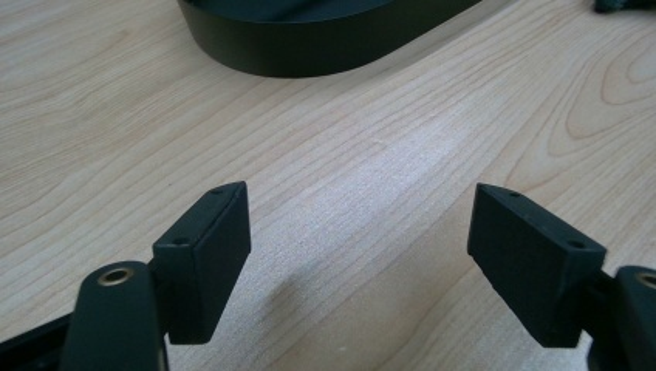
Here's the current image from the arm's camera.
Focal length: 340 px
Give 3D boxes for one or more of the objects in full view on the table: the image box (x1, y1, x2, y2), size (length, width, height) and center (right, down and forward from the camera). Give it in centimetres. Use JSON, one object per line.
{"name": "black plastic part", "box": [467, 184, 605, 348], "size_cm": [4.5, 1.3, 4.6], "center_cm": [5.4, 2.2, 9.5]}

